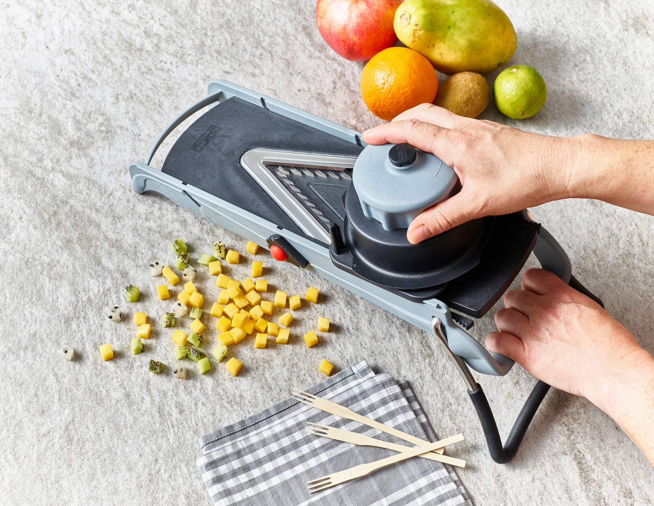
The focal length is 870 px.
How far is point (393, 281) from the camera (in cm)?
69.4
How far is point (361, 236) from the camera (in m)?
0.696
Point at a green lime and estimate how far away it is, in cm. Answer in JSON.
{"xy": [519, 92], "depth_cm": 89.0}
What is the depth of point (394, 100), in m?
0.867
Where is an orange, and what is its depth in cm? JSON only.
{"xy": [397, 82], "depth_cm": 85.5}
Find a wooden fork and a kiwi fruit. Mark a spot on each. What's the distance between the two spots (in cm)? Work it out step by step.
Wooden fork: at (373, 442), depth ≈ 77.2 cm
Kiwi fruit: at (464, 94), depth ≈ 88.8 cm
Offset across the image ≈ 34.5 cm
Depth offset = 88.8 − 77.2 = 11.6 cm
Straight-line distance = √(offset across the image² + depth offset²) = √(34.5² + 11.6²) = 36.4 cm
